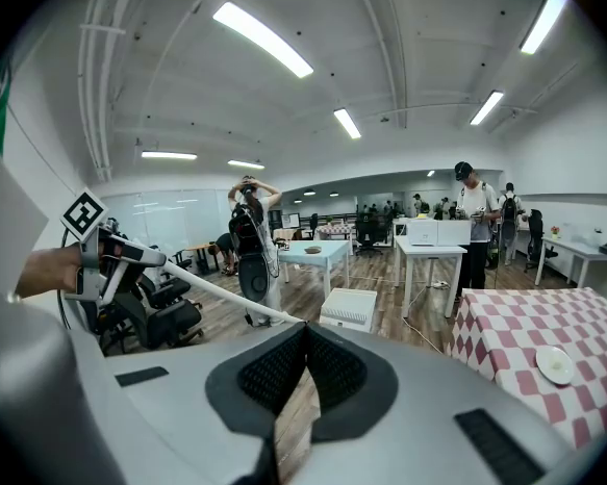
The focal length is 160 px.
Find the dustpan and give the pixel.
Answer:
[348, 308]

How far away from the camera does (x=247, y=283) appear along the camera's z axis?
1431mm

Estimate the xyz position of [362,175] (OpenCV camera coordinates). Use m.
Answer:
(1.592, -1.822, 3.925)

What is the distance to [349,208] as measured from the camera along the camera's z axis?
5.564 meters

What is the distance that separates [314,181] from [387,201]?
8.390 ft

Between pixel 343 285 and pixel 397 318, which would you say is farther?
pixel 343 285

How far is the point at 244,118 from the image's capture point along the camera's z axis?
119.58 inches

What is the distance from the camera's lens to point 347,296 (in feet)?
2.433

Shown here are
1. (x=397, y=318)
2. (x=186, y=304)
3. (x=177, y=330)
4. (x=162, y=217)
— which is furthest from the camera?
(x=162, y=217)

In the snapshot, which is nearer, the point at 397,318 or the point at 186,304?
the point at 186,304

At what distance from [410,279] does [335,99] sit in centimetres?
359.7

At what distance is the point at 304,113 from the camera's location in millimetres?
3141

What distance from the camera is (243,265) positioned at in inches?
56.36

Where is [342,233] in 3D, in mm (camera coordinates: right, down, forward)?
(951, -220, 3828)

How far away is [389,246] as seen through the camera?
13.332ft

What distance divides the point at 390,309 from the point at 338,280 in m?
1.071

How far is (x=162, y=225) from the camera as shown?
3184 millimetres

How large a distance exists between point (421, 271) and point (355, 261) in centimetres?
133.8
